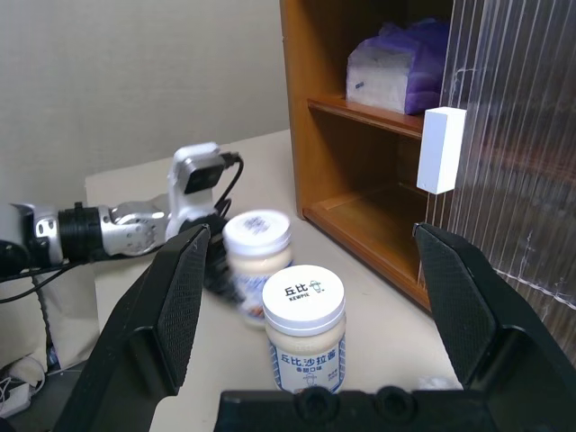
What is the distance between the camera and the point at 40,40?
83.5 centimetres

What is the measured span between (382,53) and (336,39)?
9.3 centimetres

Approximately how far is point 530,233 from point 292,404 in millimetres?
224

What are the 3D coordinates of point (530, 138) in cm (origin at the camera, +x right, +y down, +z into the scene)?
(14.3, -4.5, 20.5)

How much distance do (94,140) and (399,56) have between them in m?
0.916

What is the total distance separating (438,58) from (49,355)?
135.6 centimetres

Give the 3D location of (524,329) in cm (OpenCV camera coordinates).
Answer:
(4.5, 2.1, 6.6)

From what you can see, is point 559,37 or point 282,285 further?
point 282,285

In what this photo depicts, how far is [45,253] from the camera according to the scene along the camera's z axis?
1.157 ft

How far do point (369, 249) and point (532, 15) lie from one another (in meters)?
0.243

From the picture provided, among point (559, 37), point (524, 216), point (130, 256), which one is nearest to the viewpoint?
point (559, 37)

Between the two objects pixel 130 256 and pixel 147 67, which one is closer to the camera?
pixel 130 256

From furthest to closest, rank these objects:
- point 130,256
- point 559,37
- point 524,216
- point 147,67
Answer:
1. point 147,67
2. point 130,256
3. point 524,216
4. point 559,37

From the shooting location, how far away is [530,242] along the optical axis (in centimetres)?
22.4

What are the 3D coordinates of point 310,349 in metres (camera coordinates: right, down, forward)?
(0.017, 0.086, 0.226)

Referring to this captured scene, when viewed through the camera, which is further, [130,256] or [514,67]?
[130,256]

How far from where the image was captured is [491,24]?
0.658ft

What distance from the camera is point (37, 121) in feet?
2.942

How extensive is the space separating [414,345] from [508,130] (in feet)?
0.601

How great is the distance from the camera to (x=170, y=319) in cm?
7.4

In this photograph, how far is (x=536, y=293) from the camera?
0.756ft

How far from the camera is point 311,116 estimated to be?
1.381ft

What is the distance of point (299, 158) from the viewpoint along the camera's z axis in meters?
0.437
